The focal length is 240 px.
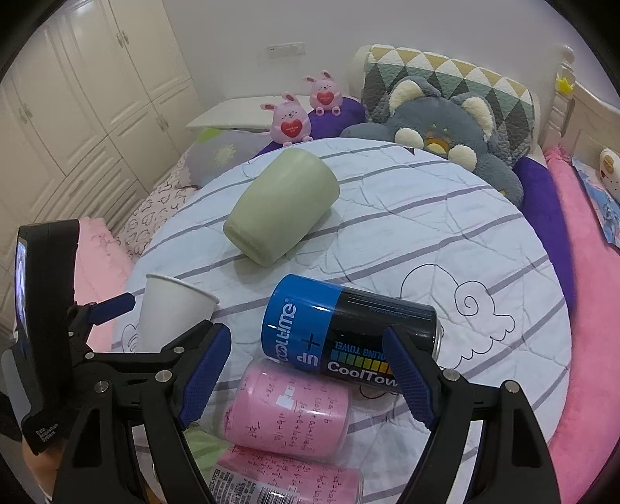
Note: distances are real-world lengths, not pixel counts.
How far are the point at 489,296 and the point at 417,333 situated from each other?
4.81 inches

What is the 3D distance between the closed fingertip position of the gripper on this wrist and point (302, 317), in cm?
1.3

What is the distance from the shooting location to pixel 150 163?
54.35 inches

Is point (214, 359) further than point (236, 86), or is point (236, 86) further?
point (236, 86)

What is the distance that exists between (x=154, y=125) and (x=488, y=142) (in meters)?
1.936

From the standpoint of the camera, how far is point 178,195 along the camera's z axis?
1066 mm

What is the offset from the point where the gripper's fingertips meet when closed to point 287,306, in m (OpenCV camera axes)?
(-0.012, -0.011, 0.016)

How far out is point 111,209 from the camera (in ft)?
4.027

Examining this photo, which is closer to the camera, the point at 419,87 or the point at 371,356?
the point at 371,356

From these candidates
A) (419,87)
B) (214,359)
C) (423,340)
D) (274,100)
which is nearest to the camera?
(214,359)

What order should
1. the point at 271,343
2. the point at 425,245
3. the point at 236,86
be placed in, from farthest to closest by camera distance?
the point at 236,86
the point at 425,245
the point at 271,343

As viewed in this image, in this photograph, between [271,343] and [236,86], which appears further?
[236,86]

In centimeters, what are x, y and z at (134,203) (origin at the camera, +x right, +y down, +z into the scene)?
(-126.7, -46.0, 139.4)

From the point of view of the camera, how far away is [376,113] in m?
0.723

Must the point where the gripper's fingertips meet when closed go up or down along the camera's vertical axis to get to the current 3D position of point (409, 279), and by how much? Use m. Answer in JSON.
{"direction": "up", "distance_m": 0.024}

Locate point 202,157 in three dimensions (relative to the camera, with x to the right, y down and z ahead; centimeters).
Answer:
(-49.5, -52.4, 99.2)

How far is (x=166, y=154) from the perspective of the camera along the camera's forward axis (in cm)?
146.2

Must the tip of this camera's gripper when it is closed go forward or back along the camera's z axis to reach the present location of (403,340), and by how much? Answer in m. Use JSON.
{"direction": "back", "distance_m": 0.032}

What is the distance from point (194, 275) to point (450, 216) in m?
0.294

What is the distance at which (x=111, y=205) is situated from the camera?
122.0 centimetres

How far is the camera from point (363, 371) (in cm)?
12.8

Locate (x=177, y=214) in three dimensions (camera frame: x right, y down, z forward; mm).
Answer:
(-189, -75, 313)

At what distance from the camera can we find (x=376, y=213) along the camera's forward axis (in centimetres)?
24.9

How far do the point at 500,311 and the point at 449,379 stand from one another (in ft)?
0.531

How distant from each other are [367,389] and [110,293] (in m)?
0.732

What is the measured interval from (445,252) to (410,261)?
0.137 feet

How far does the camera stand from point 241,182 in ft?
1.047
